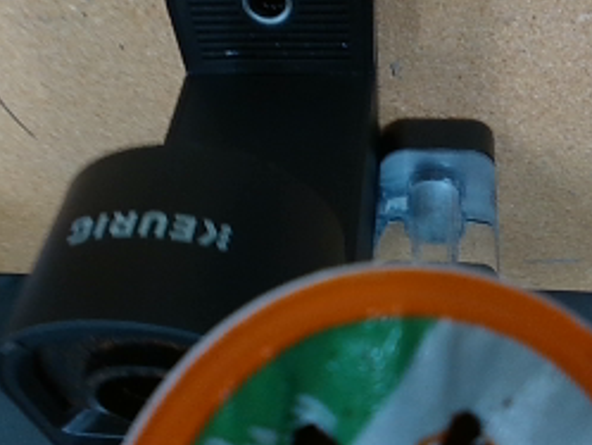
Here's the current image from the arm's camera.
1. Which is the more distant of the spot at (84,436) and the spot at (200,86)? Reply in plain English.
Measured from the camera, the farther of the spot at (84,436) and the spot at (200,86) is the spot at (200,86).
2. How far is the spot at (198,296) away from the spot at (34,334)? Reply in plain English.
Straight-line distance, the spot at (198,296) to the spot at (34,334): 2.1 inches.
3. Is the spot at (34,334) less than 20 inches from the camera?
Yes.
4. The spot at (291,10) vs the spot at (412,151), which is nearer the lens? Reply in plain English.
Between the spot at (291,10) and the spot at (412,151), the one more in the foreground is the spot at (291,10).
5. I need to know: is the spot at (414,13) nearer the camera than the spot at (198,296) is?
No.
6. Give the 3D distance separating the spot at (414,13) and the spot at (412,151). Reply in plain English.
The Euclidean distance from the spot at (414,13) to the spot at (412,151) measures 3.7 inches.
